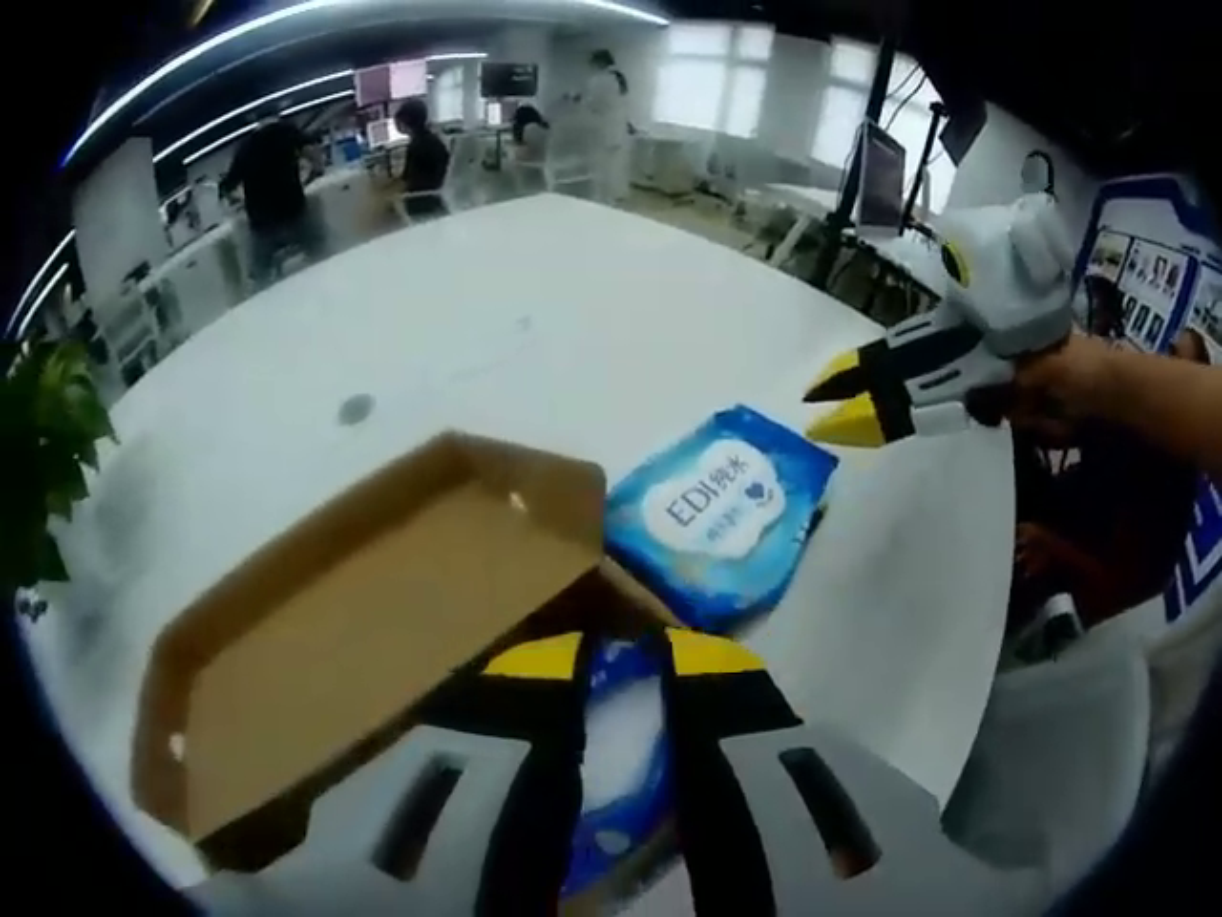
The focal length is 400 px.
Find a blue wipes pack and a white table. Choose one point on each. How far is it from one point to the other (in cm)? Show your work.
Blue wipes pack: at (722, 509), depth: about 24.9 cm
White table: at (478, 306), depth: about 45.8 cm
Difference in the image plane: about 33.0 cm
Depth difference = 45.8 - 24.9 = 20.9 cm
Distance = sqrt(difference in the image plane^2 + depth difference^2) = sqrt(33.0^2 + 20.9^2) = 39.1 cm
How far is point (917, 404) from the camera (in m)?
0.166
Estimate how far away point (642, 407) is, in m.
0.357
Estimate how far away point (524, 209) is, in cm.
78.7
